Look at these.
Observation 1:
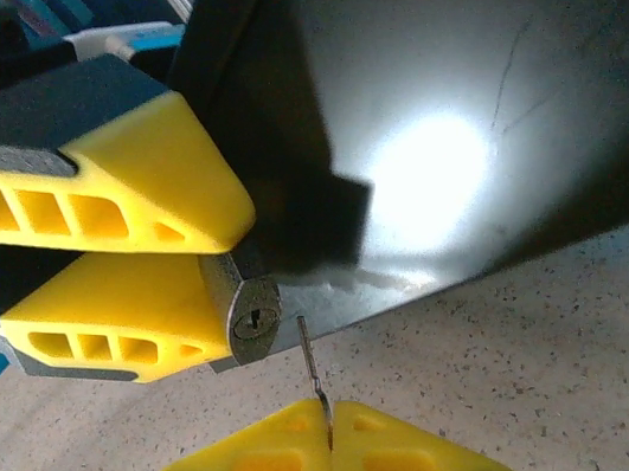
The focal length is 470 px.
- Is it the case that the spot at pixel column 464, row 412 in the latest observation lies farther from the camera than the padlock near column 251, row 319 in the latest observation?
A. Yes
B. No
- A. Yes
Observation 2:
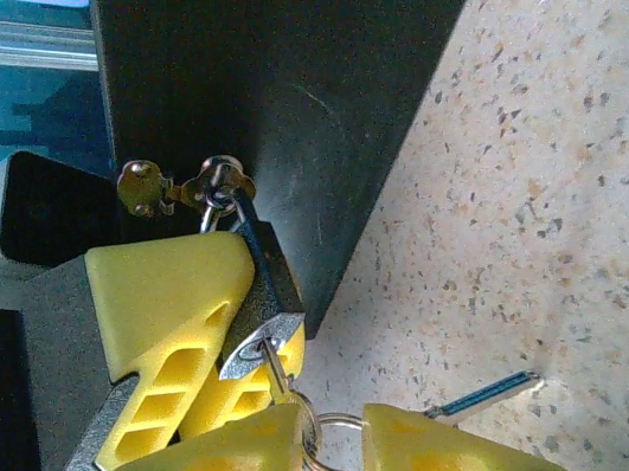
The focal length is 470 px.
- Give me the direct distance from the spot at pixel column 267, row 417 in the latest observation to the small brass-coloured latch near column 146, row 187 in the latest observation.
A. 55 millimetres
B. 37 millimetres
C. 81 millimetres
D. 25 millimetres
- C. 81 millimetres
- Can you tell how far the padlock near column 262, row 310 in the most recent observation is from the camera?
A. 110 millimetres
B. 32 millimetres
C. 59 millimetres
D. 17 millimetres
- A. 110 millimetres
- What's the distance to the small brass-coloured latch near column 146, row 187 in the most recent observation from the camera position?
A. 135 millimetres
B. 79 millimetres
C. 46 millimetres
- A. 135 millimetres
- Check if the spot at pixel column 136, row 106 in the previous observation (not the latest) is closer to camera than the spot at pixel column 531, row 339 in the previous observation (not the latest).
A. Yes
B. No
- A. Yes
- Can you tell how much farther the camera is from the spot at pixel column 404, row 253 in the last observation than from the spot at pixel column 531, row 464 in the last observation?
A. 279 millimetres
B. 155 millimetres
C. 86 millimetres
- C. 86 millimetres
